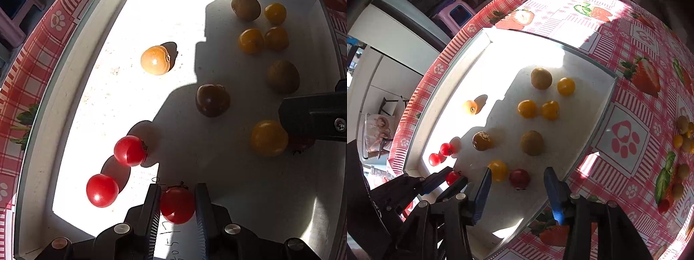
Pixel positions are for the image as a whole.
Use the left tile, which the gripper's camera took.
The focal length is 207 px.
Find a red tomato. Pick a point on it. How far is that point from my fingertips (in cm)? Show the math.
Where the fingertips would meet: at (177, 190), depth ~ 13.1 cm
Red tomato: at (178, 206), depth ~ 11.1 cm
Ahead = object depth - fingertip depth = 11.1 - 13.1 = -2.0 cm
Right of the fingertips ~ 0.0 cm
Down from the fingertips ~ 0.4 cm
Distance = sqrt(ahead**2 + right**2 + down**2) = sqrt((-2.0)**2 + 0.0**2 + 0.4**2) = 2.0 cm
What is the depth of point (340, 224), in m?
0.091
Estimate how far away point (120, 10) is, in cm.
17.3
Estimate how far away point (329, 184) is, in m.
0.114
